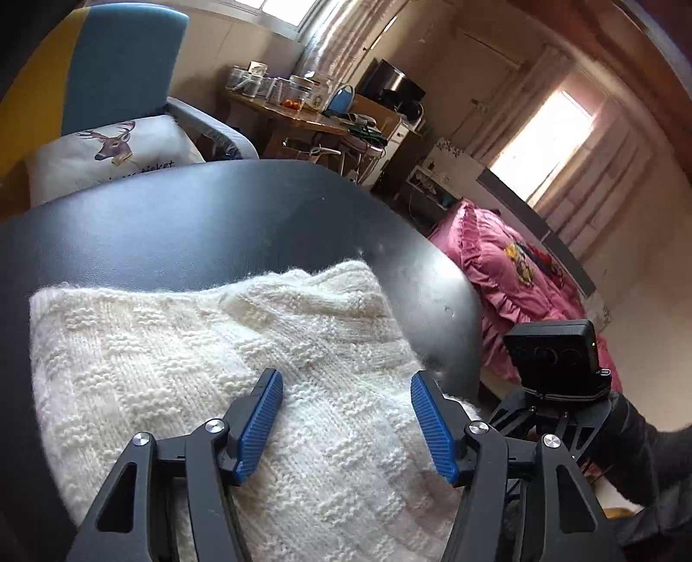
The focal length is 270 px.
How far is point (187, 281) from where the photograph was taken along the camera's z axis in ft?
0.710

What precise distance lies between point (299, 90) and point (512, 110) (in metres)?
2.189

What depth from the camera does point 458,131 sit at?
6.939ft

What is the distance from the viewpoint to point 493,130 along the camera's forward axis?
192.0cm

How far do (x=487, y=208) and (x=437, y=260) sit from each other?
231.2 centimetres

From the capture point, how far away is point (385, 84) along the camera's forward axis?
172.3 cm

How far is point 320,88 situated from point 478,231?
1.098 meters

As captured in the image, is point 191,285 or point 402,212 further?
point 402,212

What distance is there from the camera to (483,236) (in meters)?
1.069

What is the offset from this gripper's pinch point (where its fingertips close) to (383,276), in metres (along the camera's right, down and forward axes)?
(0.056, -0.073, 0.258)

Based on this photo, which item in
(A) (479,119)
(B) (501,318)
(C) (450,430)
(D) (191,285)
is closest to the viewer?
(C) (450,430)

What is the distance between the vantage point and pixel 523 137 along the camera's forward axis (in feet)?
5.902

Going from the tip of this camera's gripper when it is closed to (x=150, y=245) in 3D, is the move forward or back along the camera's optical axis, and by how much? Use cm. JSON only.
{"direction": "forward", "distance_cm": 8.5}

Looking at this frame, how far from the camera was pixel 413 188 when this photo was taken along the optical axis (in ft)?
7.864

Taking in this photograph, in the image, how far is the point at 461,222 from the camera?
135.3 cm

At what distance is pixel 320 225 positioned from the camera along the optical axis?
398mm

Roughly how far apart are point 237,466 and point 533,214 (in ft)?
9.750

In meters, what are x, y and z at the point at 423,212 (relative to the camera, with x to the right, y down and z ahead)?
(0.770, -0.887, 2.450)

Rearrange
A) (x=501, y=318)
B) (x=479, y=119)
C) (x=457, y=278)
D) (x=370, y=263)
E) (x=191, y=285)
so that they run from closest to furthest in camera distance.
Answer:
1. (x=191, y=285)
2. (x=370, y=263)
3. (x=457, y=278)
4. (x=501, y=318)
5. (x=479, y=119)

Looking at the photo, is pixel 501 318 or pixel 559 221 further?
pixel 559 221

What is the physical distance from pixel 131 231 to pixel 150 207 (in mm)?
54

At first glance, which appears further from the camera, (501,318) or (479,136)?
(479,136)

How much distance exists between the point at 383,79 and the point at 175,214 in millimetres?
2343

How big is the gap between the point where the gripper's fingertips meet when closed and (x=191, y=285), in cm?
17.4

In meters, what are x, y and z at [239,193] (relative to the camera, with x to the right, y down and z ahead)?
(-0.159, -0.162, 0.352)

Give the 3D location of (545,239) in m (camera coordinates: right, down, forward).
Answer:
(2.075, -0.655, 2.141)

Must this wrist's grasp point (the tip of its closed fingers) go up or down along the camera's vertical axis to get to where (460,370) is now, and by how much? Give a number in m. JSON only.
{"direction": "down", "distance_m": 0.059}
